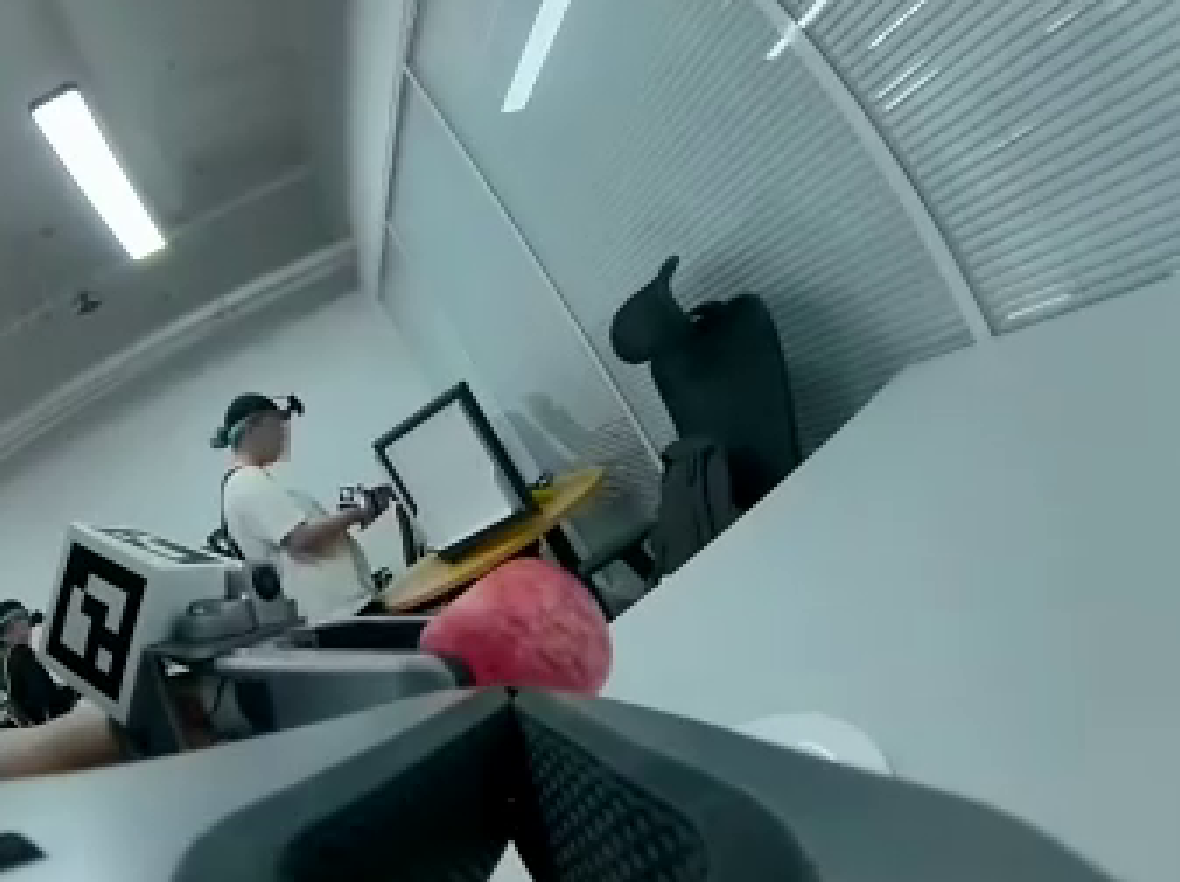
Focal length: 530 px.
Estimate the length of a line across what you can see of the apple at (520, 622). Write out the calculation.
Physical span ≈ 6.3 cm
Endpoints: (437, 615), (611, 630)
Span in the image = sqrt((611 - 437)^2 + (630 - 615)^2) = 175 px
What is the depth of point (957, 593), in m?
0.308
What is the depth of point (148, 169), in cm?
282.1
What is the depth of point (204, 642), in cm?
18.8
